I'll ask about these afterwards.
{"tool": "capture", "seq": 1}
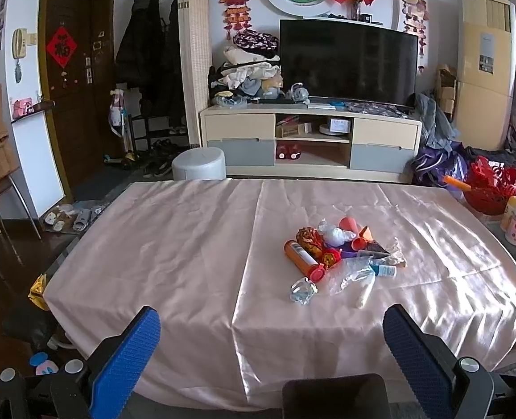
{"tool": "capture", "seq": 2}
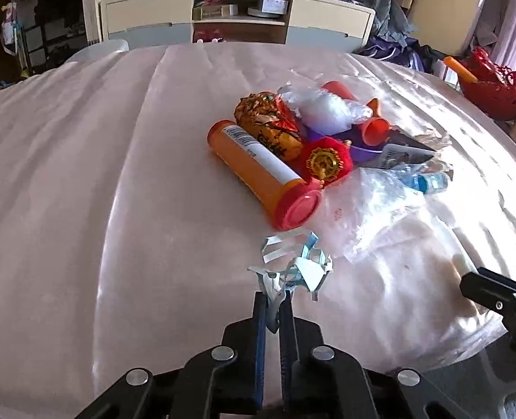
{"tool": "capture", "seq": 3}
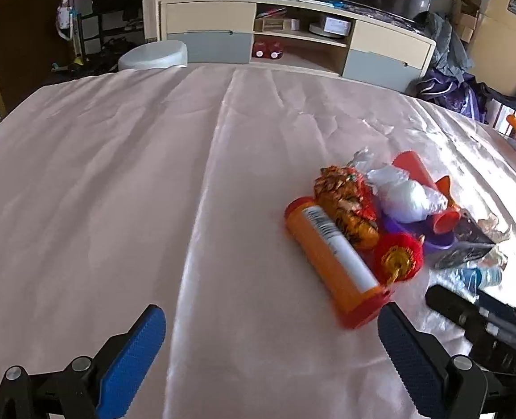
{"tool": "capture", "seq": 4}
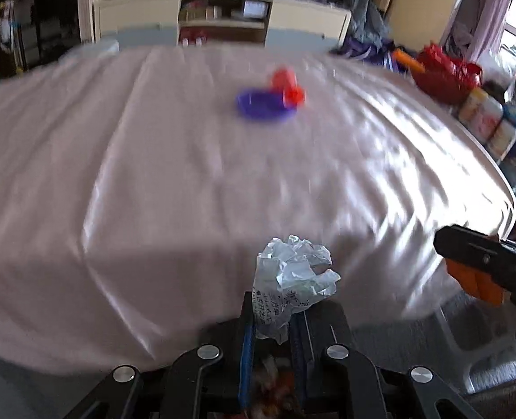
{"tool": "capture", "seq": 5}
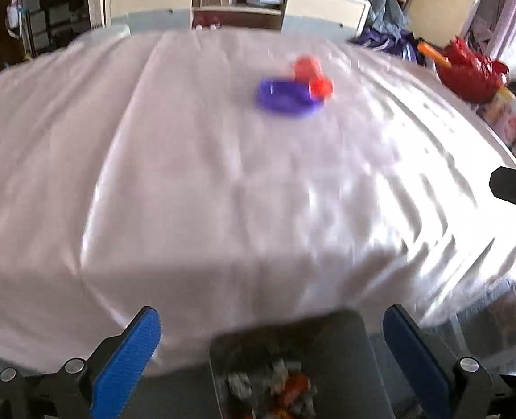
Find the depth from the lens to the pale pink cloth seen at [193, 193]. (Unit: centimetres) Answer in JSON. {"value_cm": 20.0}
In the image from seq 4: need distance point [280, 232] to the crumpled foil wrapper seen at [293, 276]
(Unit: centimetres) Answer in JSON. {"value_cm": 12.1}
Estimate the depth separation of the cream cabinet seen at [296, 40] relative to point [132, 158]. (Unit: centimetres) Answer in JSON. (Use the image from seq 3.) {"value_cm": 110.3}
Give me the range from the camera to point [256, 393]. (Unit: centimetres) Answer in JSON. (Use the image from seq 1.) {"value_cm": 43.0}
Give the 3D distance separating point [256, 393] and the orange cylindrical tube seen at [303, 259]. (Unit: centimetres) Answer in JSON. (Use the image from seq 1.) {"value_cm": 27.2}
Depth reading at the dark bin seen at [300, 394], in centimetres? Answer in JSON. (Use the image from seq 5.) {"value_cm": 40.4}
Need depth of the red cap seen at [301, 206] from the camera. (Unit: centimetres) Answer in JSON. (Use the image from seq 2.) {"value_cm": 15.7}
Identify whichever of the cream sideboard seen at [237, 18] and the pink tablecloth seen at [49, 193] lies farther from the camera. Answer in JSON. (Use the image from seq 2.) {"value": "cream sideboard"}
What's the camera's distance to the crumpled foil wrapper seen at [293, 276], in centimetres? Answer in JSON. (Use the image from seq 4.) {"value_cm": 9.6}
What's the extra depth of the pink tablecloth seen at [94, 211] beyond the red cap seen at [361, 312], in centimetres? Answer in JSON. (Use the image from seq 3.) {"value_cm": 6.0}
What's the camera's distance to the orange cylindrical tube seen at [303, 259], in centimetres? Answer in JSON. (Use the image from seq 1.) {"value_cm": 45.4}
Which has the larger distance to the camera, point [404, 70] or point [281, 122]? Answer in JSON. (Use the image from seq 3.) {"value": "point [404, 70]"}
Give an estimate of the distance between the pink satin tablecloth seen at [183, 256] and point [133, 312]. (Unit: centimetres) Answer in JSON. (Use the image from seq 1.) {"value_cm": 15.6}
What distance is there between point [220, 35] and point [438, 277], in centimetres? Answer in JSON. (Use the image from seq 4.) {"value_cm": 169.2}
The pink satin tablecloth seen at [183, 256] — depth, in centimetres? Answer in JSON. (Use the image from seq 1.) {"value_cm": 51.0}
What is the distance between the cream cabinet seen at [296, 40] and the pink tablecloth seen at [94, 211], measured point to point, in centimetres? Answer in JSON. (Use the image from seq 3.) {"value_cm": 154.8}
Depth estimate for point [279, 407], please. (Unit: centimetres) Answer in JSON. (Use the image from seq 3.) {"value_cm": 12.2}
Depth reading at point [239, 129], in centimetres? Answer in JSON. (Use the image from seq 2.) {"value_cm": 19.4}
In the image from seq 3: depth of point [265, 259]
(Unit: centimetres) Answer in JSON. {"value_cm": 18.8}
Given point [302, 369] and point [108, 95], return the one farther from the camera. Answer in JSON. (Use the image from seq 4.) {"value": "point [108, 95]"}
